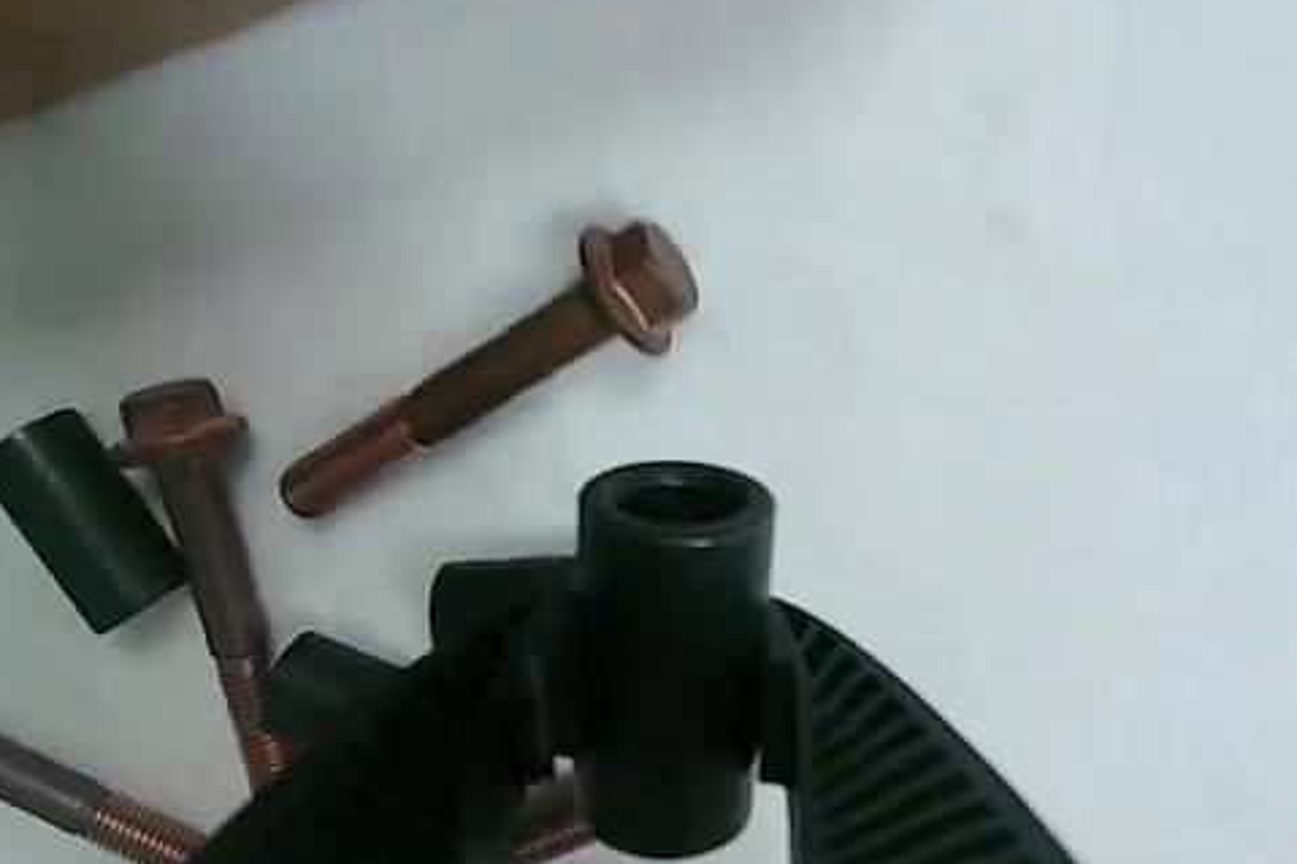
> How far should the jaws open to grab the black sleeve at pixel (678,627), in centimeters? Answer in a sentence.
I'd put it at 1.9 cm.
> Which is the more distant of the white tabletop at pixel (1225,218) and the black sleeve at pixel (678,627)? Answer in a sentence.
The white tabletop is further.
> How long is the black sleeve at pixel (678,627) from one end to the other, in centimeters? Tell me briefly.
4.3 cm.
